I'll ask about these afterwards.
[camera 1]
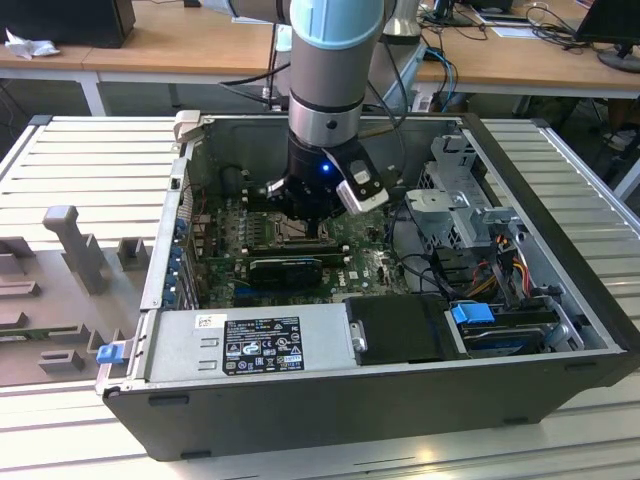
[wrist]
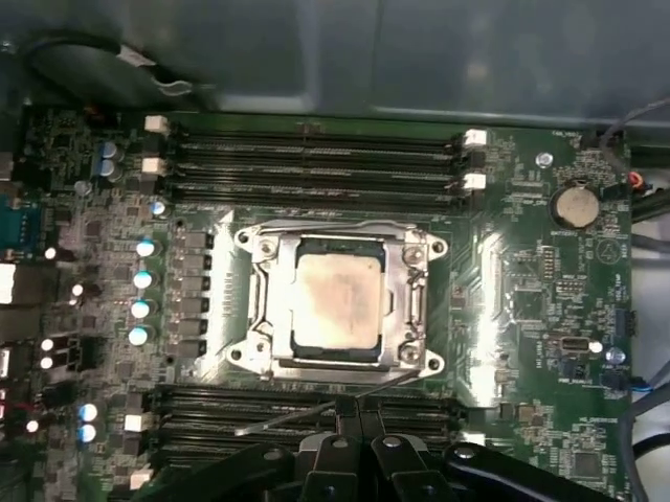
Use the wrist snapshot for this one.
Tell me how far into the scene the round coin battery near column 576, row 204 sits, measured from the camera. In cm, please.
Roughly 19.7 cm from the viewpoint.
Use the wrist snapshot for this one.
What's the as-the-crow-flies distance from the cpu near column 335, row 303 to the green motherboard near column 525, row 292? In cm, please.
They're about 9.2 cm apart.
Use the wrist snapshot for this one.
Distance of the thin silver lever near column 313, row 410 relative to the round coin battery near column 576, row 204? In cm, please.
approx 15.8 cm
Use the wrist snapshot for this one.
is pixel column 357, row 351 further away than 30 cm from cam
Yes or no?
No.
